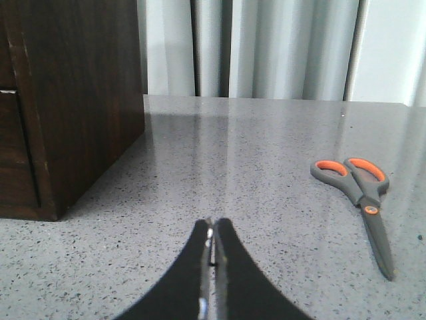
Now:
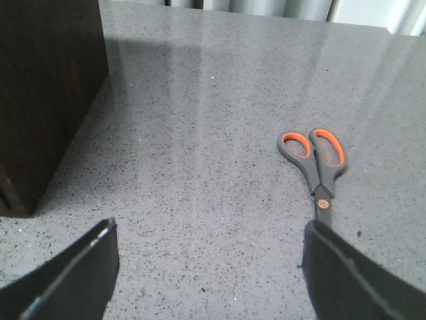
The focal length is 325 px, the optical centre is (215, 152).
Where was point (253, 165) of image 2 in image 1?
[288, 186]
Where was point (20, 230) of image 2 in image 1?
[45, 230]
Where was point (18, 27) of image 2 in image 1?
[78, 39]
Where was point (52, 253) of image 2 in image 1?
[76, 248]
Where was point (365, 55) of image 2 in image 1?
[387, 118]
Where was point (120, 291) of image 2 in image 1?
[147, 279]
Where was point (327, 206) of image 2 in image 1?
[376, 211]
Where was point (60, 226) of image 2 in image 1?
[87, 228]
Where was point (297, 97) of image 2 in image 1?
[325, 143]
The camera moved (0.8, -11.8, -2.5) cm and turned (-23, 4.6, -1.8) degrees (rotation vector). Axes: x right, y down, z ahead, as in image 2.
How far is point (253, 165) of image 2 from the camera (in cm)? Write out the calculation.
In image 1: (288, 186)
Lens distortion: small
Without the rotation = (288, 186) rotated by (23, -4.6, 1.8) degrees = (264, 55)
Shift in y = 55 − 165 = -110 px
Pixels from centre = 55 − 152 = -97 px
Depth = (focal length × move down − pixels from centre × move ahead) ÷ shift = (325 × (-11.8) − (-97) × (-2.5)) ÷ (-110) = (-3835 − 242.5) ÷ (-110) = -4077.5 ÷ (-110) = 37.1 cm
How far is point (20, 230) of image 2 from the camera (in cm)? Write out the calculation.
In image 1: (45, 230)
Lens distortion: small
Without the rotation = (45, 230) rotated by (23, -4.6, 1.8) degrees = (12, 92)
Shift in y = 92 − 230 = -138 px
Pixels from centre = 92 − 152 = -60 px
Depth = (focal length × move down − pixels from centre × move ahead) ÷ shift = (325 × (-11.8) − (-60) × (-2.5)) ÷ (-138) = (-3835 − 150) ÷ (-138) = -3985 ÷ (-138) = 28.9 cm
